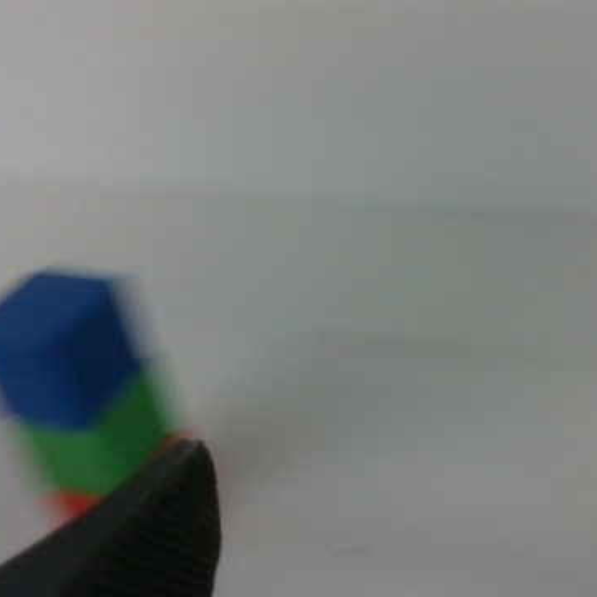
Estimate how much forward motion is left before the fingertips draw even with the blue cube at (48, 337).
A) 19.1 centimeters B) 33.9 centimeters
A

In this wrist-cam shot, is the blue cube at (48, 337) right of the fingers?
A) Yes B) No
B

